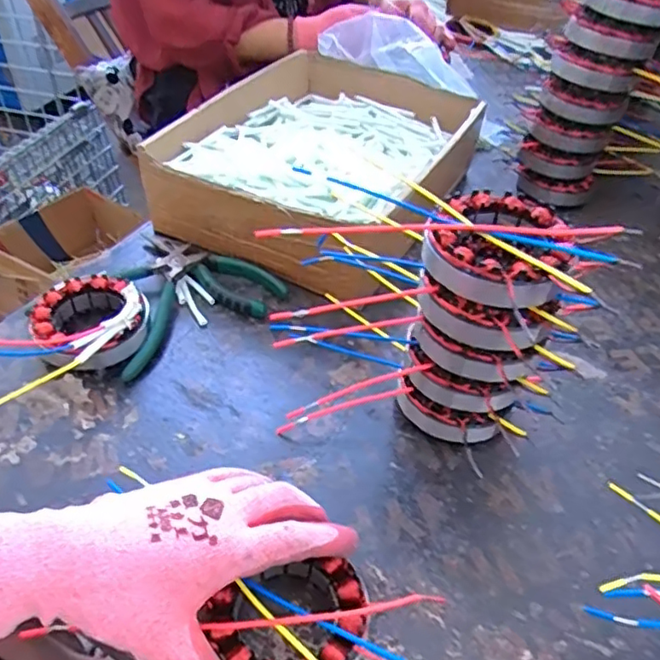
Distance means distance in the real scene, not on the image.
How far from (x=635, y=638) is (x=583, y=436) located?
5.73 inches

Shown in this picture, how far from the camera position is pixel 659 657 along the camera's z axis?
1.126 feet

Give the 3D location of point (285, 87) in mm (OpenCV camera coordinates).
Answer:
(-52, -281, 710)

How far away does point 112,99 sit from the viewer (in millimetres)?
1073

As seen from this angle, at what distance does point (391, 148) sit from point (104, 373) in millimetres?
398

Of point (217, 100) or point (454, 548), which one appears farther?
point (217, 100)

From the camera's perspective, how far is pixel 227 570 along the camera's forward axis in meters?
0.296

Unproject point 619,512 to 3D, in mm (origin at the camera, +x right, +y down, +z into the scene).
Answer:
(196, 123, 414)

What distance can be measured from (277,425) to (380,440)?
0.250ft

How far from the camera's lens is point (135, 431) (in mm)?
436

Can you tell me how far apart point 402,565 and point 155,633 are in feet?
0.513

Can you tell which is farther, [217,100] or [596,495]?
[217,100]

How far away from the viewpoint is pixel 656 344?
539 mm

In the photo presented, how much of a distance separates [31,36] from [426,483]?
133.2 cm

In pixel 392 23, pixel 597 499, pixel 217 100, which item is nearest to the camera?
pixel 597 499

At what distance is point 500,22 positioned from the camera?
1106mm

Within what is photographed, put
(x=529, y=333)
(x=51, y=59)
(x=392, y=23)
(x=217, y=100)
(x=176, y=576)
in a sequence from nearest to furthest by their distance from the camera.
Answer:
(x=176, y=576), (x=529, y=333), (x=217, y=100), (x=392, y=23), (x=51, y=59)

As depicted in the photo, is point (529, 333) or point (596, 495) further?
point (596, 495)

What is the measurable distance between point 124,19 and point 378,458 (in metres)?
0.901

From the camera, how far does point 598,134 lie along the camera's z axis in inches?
25.28

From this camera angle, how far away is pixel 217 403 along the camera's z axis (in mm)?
459

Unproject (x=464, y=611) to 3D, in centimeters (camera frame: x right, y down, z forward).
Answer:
(7.8, 16.4, 35.7)

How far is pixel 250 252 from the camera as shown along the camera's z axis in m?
0.557
